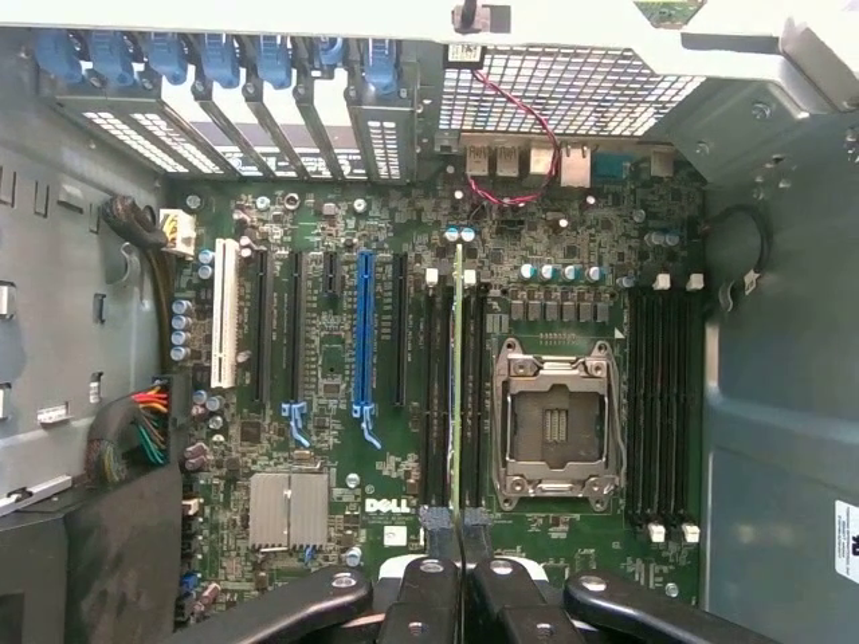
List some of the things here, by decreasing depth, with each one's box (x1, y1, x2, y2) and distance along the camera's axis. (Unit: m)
1. black memory slot: [667, 292, 687, 523]; 0.321 m
2. black memory slot: [675, 292, 703, 522]; 0.321 m
3. black memory slot: [627, 290, 646, 525]; 0.320 m
4. black memory slot: [643, 297, 660, 521]; 0.319 m
5. black memory slot: [460, 284, 487, 507]; 0.316 m
6. green motherboard: [173, 161, 703, 609]; 0.316 m
7. black memory slot: [419, 290, 438, 504]; 0.316 m
8. black memory slot: [392, 254, 408, 407]; 0.315 m
9. black memory slot: [283, 251, 305, 402]; 0.312 m
10. black memory slot: [251, 248, 274, 405]; 0.311 m
11. blue expansion slot: [352, 250, 381, 449]; 0.307 m
12. white expansion slot: [211, 239, 240, 388]; 0.305 m
13. multicolored cable bundle: [85, 385, 169, 484]; 0.268 m

